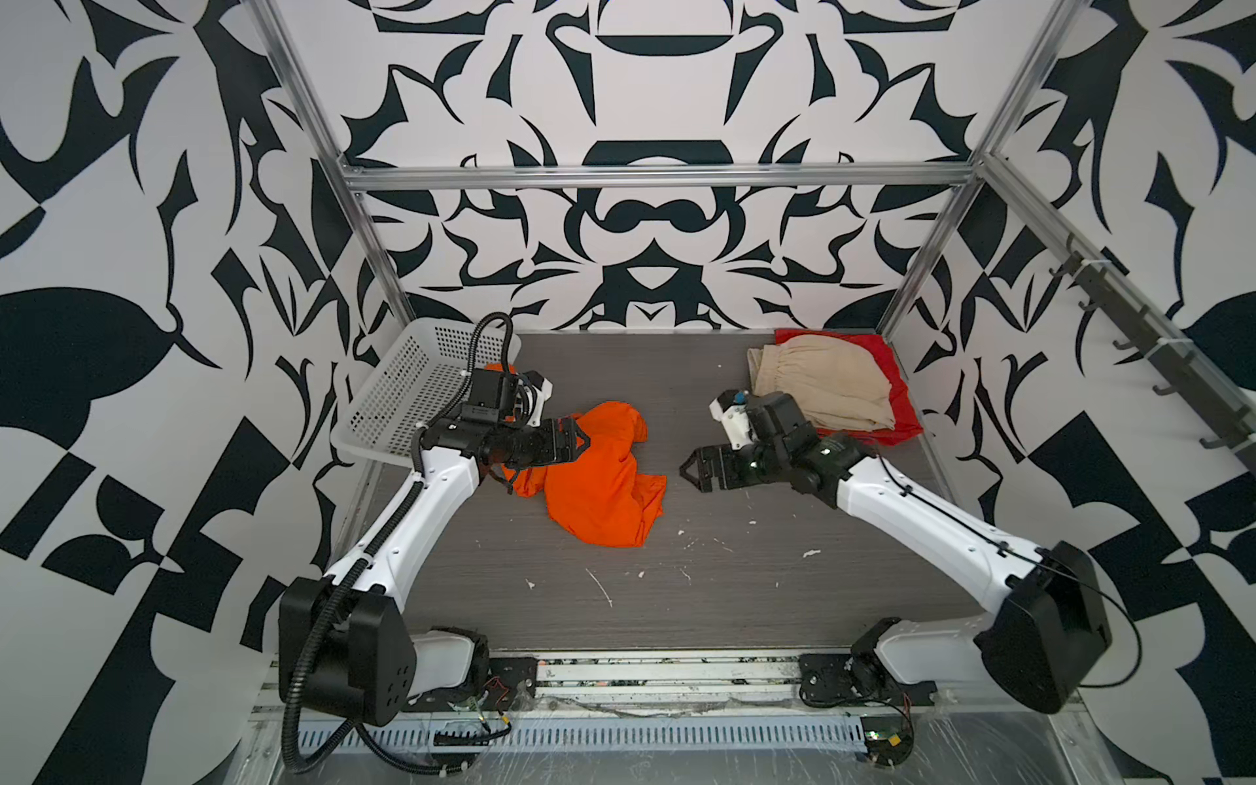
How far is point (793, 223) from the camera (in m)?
1.064
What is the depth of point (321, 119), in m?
0.872
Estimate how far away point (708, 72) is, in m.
0.832
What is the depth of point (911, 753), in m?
0.704
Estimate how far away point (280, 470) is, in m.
0.817
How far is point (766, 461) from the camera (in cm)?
68.0
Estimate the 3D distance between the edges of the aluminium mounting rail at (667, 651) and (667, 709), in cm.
7.8
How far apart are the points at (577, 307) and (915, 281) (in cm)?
79.4
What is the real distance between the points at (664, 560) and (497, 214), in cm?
76.6
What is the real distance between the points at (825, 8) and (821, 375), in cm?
64.6
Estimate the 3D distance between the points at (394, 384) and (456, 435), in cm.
57.5
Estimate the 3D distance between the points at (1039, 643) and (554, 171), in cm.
97.1
